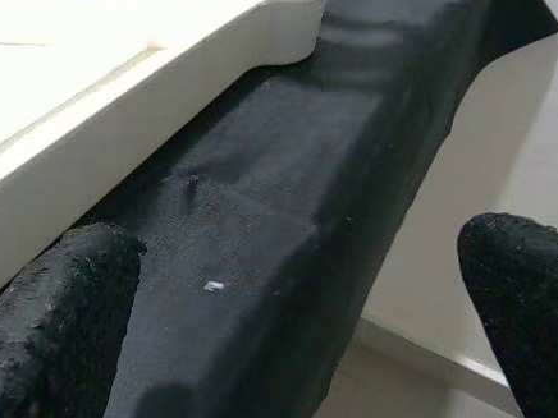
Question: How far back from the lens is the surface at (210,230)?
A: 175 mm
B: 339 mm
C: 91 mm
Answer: A

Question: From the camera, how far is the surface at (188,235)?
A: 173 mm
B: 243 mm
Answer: A

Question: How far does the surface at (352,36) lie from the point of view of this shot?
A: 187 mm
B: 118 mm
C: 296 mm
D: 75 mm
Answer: C

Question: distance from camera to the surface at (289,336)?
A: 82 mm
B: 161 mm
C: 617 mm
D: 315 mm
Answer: B

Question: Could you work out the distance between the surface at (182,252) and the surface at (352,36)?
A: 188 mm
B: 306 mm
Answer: A

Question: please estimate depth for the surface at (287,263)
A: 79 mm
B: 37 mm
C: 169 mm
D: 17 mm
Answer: C

